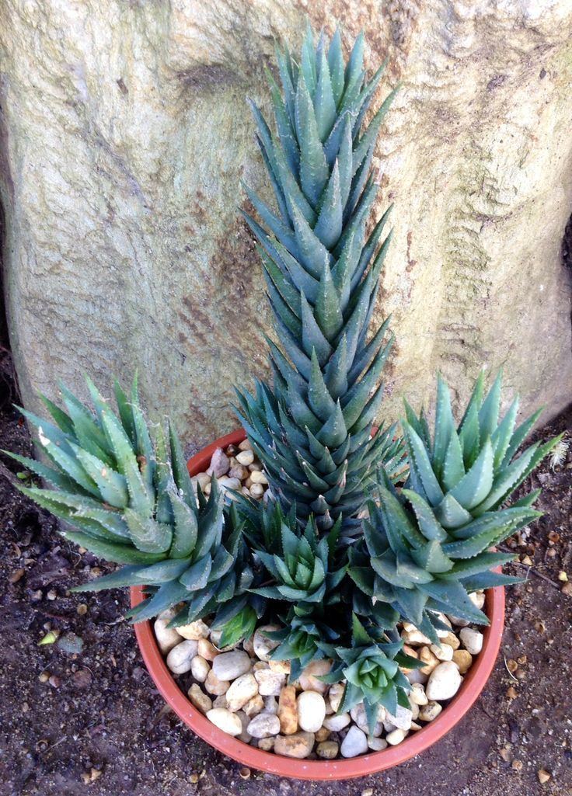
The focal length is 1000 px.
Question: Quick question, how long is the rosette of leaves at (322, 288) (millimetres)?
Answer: Looks like 283mm.

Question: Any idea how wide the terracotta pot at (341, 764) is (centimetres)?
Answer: About 23.6cm across.

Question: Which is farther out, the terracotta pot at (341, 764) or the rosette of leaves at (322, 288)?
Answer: I think the terracotta pot.

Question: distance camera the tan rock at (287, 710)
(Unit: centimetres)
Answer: About 67.5cm from the camera.

